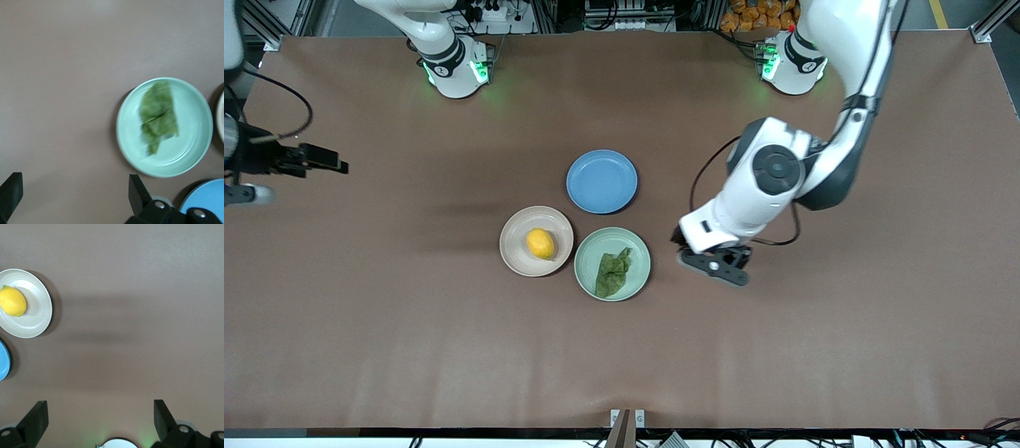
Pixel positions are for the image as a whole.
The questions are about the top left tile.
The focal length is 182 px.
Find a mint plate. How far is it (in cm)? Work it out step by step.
Location: (193, 121)
Edges: (164, 77), (164, 177)
Span in pixels = 177 − 77 = 100 px
Real span ≈ 19.8 cm
Depth = focal length × real span / span in pixels = 182 × 19.8 / 100 = 36.0 cm
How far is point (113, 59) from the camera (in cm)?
37.4
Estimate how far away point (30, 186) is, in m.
0.35
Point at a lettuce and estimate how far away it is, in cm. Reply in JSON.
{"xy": [159, 116], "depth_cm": 36.5}
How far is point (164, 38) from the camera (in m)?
0.39
